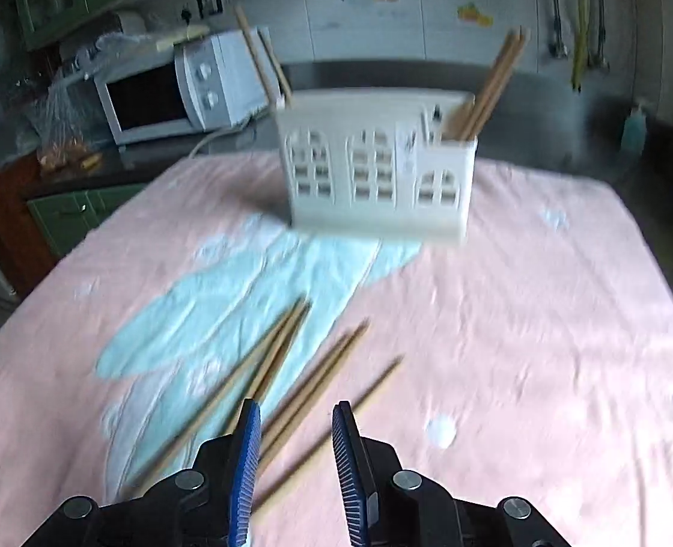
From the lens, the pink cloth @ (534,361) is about 9.9 inches away.
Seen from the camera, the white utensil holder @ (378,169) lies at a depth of 13.4 inches.
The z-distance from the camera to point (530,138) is 37.4 inches.
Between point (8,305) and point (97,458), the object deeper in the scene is point (8,305).
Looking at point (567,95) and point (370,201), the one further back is point (567,95).
